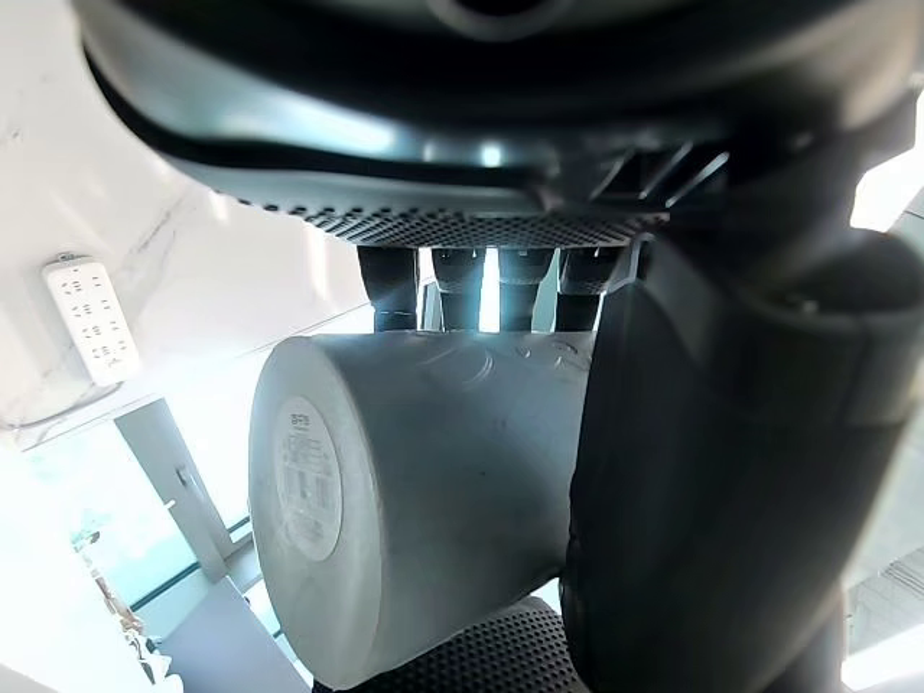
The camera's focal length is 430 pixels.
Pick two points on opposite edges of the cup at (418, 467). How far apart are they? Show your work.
Physical size ≈ 6.2 cm
Endpoints: (416, 657), (421, 331)
Apparent size = √((421 - 416)² + (657 - 331)²) = 326 px
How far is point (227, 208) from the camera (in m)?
0.738
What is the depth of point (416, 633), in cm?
7.5
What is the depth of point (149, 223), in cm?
66.0
